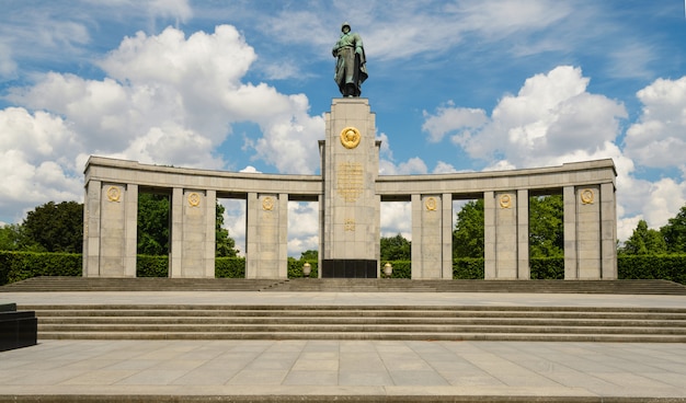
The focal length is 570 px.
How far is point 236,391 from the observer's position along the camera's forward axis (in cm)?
842

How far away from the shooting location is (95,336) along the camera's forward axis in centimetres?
1478

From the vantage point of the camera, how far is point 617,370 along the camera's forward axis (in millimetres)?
10461

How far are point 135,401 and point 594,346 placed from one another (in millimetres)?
10697

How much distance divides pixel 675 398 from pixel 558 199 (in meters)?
64.0

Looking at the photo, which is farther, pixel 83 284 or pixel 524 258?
pixel 524 258

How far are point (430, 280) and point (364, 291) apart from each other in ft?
16.9

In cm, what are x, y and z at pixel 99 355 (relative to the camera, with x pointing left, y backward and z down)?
(519, -1213, 328)

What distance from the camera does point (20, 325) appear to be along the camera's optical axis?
13102 mm

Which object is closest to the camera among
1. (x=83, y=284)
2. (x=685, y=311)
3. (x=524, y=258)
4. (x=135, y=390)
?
(x=135, y=390)

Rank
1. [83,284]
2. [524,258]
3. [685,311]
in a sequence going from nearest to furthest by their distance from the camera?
[685,311] → [83,284] → [524,258]

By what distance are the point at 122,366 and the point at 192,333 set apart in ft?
13.6

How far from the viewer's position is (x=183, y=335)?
14.8 m

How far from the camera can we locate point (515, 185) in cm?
3978

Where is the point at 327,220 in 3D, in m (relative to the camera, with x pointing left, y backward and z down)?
(1.11, -39.75, 1.34)

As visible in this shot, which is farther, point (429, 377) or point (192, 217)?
point (192, 217)

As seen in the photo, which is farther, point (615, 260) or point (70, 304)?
point (615, 260)

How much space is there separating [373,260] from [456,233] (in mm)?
33178

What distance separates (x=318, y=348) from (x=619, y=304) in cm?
1124

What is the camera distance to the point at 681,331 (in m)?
15.4

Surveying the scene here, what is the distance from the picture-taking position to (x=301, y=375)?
9938mm

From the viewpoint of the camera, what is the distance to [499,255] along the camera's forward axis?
39.8m

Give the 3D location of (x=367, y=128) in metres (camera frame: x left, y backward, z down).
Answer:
(-1.74, -40.16, -5.13)
